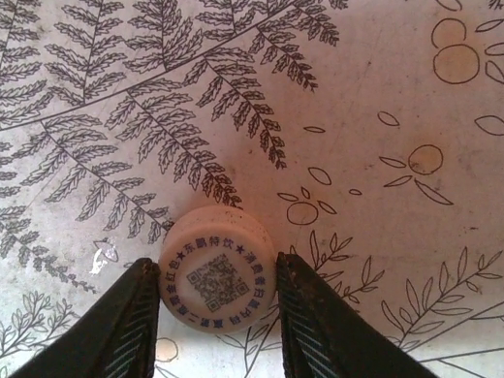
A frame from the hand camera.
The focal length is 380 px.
Q1. Before I do anything, I need to know how wide the white bottle cap at (x=216, y=262) is.
A1. Roughly 1.1 in

Q2. What is the depth value of the white bottle cap at (x=216, y=262)?
A2. Roughly 3.5 in

